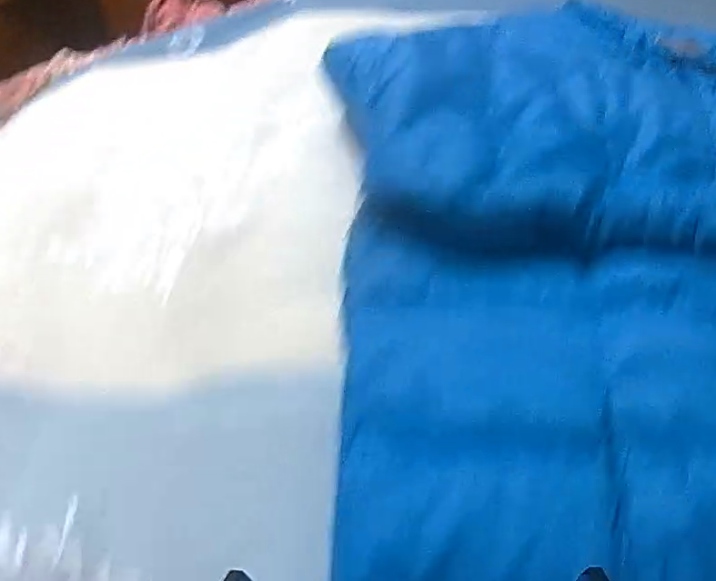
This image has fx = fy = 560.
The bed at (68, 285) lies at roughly twenty-nine centimetres from the camera.
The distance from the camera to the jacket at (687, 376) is eighteen centimetres.
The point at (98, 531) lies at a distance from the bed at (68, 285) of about fifteen centimetres.
